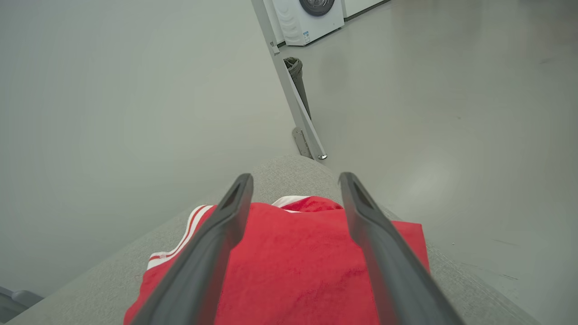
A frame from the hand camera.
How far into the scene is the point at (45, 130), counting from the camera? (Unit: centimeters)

44.0 cm

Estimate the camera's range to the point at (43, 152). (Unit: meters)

0.457 m

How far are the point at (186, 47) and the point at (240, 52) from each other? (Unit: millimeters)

120 mm

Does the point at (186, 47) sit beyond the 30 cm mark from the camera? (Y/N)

Y

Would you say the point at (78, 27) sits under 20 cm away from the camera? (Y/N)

N

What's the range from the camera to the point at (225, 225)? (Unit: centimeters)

8.1 cm

